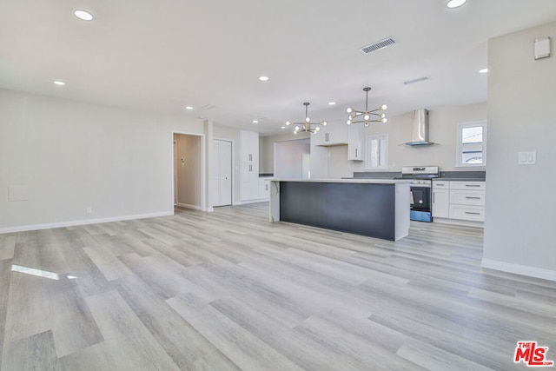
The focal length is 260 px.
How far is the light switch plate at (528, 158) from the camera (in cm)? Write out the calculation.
Endpoints: (517, 157), (536, 157)
Real size ≈ 18.9 cm
Size in pixels = 536 - 517 = 19 px
Distance from the camera = focal length · real size / size in pixels = 260 · 18.9 / 19 = 258.6 cm
